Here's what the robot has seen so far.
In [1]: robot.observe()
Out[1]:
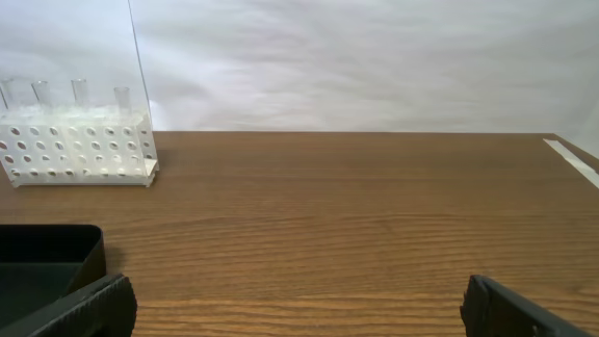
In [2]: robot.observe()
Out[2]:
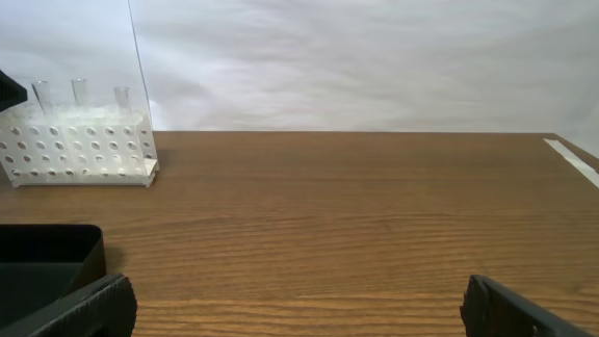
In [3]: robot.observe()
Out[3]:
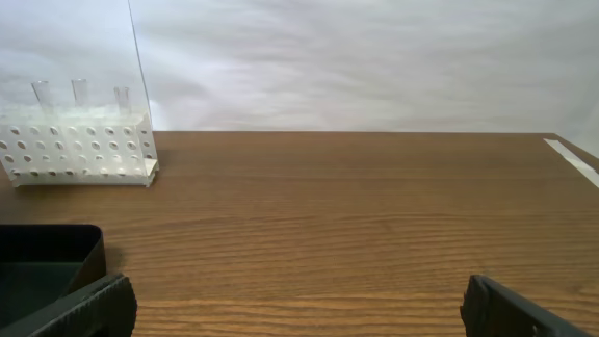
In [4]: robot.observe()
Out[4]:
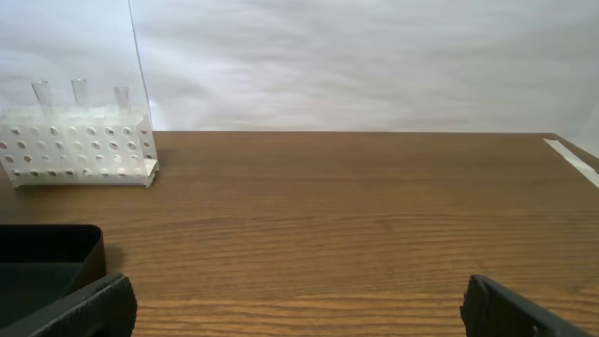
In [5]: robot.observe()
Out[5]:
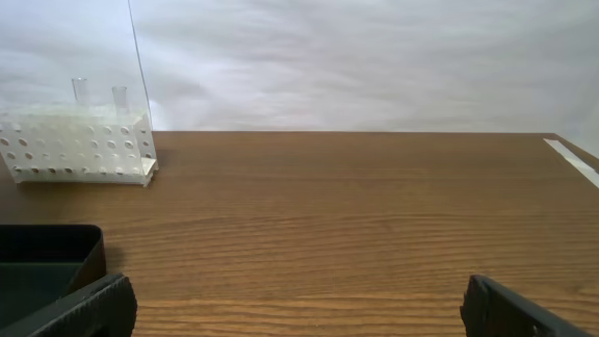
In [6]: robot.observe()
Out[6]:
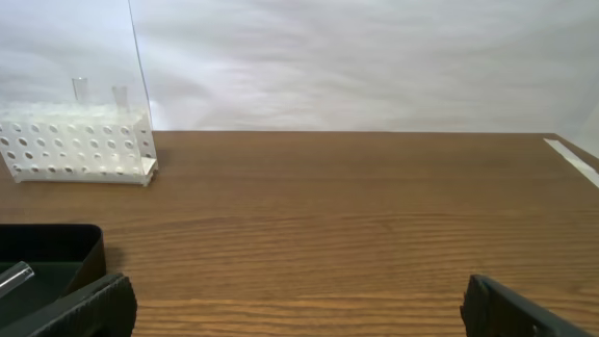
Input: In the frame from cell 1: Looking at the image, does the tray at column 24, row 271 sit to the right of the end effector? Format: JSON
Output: {"estimate": false}
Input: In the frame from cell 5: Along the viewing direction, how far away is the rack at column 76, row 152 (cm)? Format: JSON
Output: {"estimate_cm": 43.1}
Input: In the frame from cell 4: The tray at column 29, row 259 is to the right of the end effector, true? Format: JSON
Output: {"estimate": false}
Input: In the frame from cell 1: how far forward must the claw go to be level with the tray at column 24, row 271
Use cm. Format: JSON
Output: {"estimate_cm": 13.8}
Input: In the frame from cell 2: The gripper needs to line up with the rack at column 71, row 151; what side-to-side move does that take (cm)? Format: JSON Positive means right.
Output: {"right_cm": -31.2}
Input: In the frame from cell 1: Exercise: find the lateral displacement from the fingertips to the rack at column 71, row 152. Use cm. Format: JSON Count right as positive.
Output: {"right_cm": -31.1}
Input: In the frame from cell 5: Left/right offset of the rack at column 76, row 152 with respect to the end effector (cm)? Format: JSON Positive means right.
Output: {"right_cm": -30.5}
